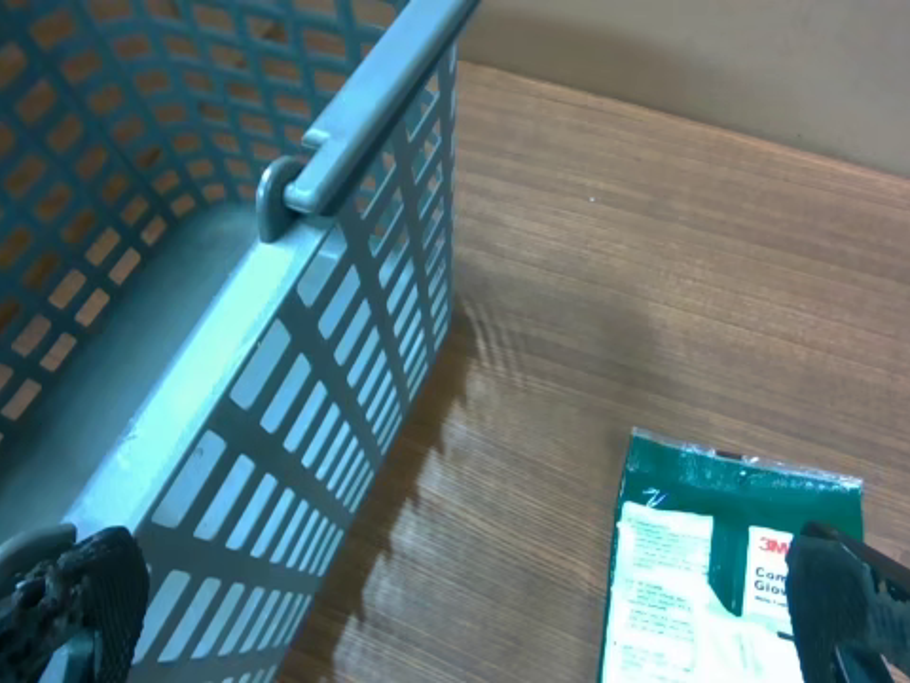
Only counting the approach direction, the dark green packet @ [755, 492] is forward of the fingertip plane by 8.8 in.
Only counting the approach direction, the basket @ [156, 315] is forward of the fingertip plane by 13.2 in.
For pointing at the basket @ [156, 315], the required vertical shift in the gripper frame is down.
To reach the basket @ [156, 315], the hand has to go left.
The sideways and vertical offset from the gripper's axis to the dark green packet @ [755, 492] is 6.8 in right and 6.8 in down.
